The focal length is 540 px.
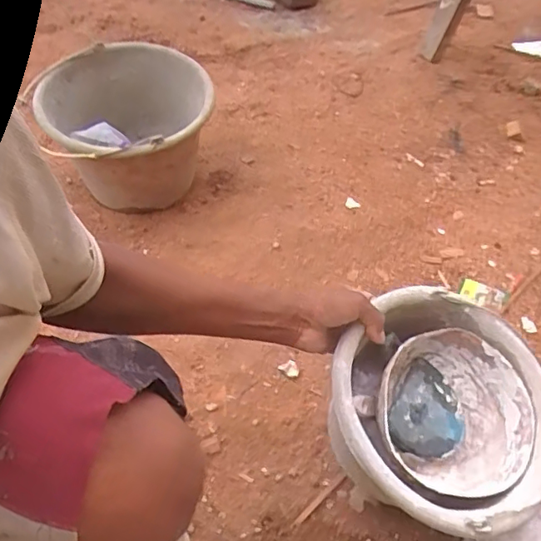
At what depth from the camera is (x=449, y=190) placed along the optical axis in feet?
3.609

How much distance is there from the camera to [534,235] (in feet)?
3.366

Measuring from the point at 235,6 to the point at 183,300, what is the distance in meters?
1.435

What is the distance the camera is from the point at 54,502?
9.93 inches

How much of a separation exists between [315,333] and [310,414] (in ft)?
0.821

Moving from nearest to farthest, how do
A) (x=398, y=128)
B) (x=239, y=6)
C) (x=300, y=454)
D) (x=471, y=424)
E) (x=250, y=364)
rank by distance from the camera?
1. (x=471, y=424)
2. (x=300, y=454)
3. (x=250, y=364)
4. (x=398, y=128)
5. (x=239, y=6)

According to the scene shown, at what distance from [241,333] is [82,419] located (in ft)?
0.984

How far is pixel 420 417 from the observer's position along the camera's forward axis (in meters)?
0.614

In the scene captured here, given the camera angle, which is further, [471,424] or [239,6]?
[239,6]

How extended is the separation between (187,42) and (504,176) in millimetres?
857

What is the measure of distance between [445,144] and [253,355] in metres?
0.712

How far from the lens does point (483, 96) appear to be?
4.445ft

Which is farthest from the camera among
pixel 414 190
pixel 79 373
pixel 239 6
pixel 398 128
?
pixel 239 6

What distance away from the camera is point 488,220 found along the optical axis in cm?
105.8

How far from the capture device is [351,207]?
1033 mm

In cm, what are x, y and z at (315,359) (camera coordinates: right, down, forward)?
(6.8, 13.4, 81.9)

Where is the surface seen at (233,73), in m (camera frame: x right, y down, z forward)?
(-0.090, -0.480, 1.325)

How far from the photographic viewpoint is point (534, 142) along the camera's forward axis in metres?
1.294

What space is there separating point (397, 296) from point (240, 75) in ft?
2.951

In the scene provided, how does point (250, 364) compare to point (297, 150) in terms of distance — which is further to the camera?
point (297, 150)

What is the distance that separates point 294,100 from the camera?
1.309 meters

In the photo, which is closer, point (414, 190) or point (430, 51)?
point (414, 190)

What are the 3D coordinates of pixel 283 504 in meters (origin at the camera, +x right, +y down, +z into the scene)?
(0.016, 0.292, 0.676)
